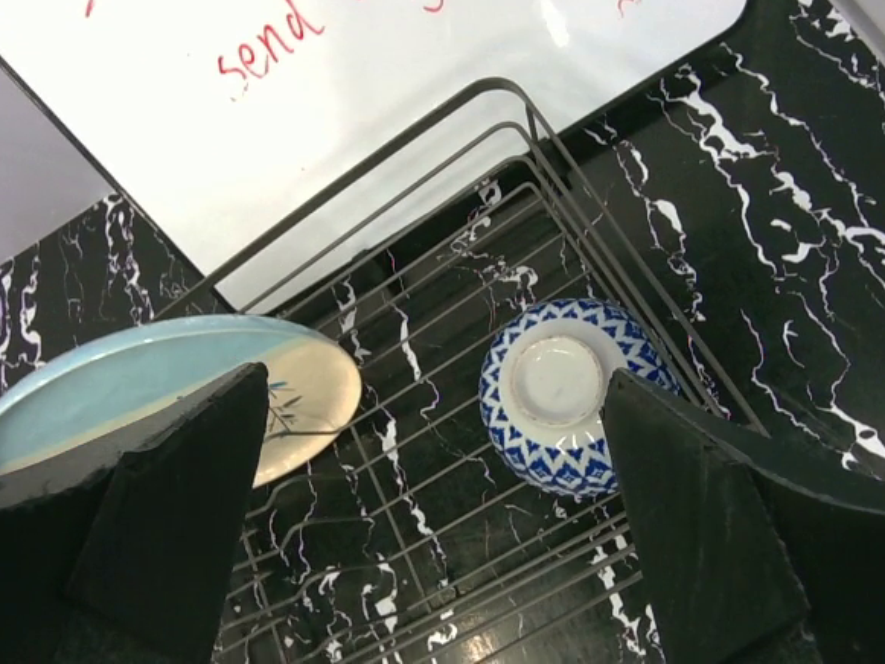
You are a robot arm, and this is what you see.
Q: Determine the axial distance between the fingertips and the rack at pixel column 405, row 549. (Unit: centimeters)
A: 5.0 centimeters
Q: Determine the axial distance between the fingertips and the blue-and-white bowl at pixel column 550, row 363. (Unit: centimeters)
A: 9.8 centimeters
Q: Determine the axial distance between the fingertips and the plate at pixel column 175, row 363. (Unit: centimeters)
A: 8.9 centimeters
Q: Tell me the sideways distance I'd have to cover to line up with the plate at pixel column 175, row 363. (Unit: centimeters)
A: left 12.9 centimeters
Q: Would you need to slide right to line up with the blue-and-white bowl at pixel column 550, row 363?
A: yes
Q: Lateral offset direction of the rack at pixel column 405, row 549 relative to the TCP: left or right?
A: left
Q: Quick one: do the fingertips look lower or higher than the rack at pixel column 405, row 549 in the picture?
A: higher
